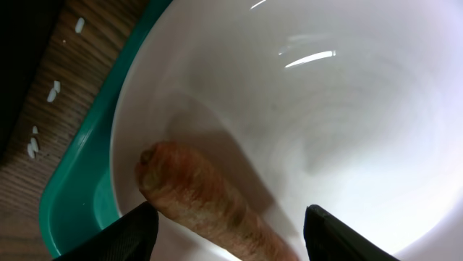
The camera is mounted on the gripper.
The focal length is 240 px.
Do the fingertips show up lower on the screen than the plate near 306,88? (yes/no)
Yes.
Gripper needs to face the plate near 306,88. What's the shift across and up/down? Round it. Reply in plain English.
The gripper is lined up with the plate near 306,88 once it moves 0.03 m to the right and 0.05 m up.
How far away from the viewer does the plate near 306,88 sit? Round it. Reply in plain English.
From where the picture was taken, the plate near 306,88 is about 0.10 m away.
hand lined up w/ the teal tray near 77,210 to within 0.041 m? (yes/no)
no
